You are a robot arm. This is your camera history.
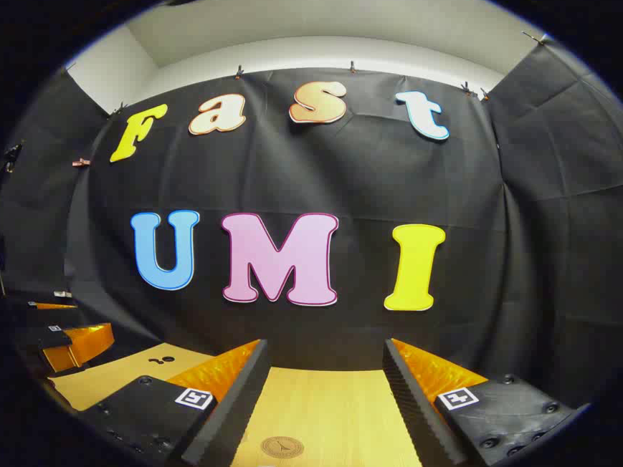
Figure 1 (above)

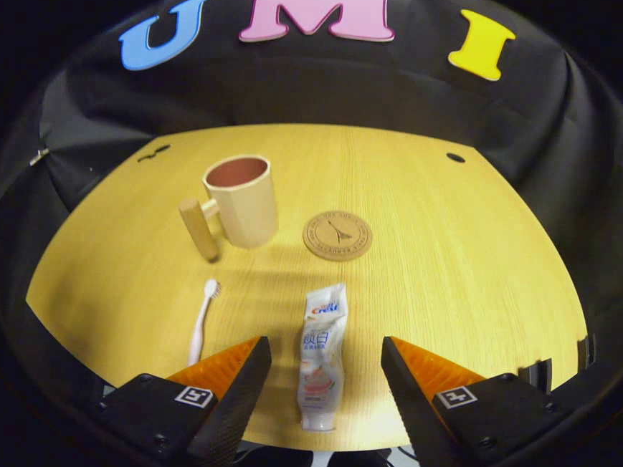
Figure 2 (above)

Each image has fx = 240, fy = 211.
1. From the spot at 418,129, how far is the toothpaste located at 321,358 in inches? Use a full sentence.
The spot at 418,129 and the toothpaste located at 321,358 are 26.9 inches apart.
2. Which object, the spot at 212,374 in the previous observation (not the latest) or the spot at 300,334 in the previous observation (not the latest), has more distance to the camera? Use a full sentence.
Looking at the spot at 212,374 in the previous observation (not the latest) and the spot at 300,334 in the previous observation (not the latest), the one further back is the spot at 300,334 in the previous observation (not the latest).
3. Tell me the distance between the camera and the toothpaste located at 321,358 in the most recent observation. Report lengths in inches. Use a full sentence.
The image puts the toothpaste located at 321,358 in the most recent observation at a depth of 6.0 inches.
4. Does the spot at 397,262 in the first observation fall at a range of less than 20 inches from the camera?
no
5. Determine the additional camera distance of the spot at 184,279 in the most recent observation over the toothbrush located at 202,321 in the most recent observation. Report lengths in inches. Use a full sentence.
Measured from the camera, the spot at 184,279 in the most recent observation sits behind the toothbrush located at 202,321 in the most recent observation by 1.7 inches.
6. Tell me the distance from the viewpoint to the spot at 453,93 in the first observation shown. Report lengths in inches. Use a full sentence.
The spot at 453,93 in the first observation shown has a depth from the camera of 26.2 inches.
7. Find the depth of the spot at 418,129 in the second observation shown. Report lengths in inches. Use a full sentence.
The camera sees the spot at 418,129 in the second observation shown at a depth of 22.0 inches.
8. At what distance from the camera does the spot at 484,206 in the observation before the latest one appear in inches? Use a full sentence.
Relative to the camera, the spot at 484,206 in the observation before the latest one sits at a depth of 24.7 inches.
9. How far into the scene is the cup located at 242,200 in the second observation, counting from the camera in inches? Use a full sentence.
From where the picture was taken, the cup located at 242,200 in the second observation is about 8.8 inches away.
